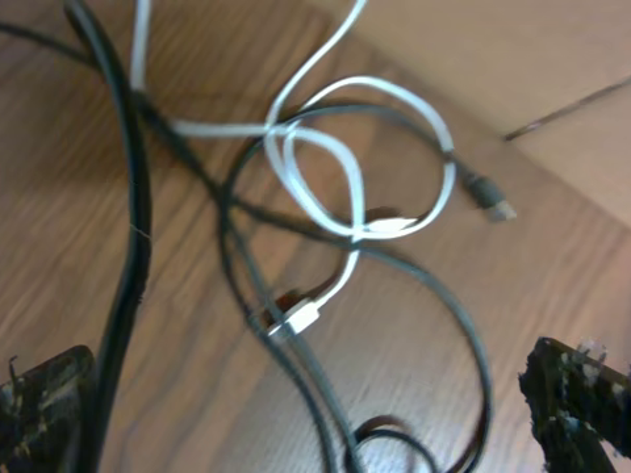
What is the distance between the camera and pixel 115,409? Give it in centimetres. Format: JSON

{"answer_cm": 21.2}

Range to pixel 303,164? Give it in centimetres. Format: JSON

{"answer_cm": 24.7}

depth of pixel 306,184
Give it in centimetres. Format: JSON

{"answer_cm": 24.6}

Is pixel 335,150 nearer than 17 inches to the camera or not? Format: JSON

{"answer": true}

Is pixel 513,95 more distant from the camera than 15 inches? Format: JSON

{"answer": false}

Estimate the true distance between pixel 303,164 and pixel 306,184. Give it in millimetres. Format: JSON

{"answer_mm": 12}

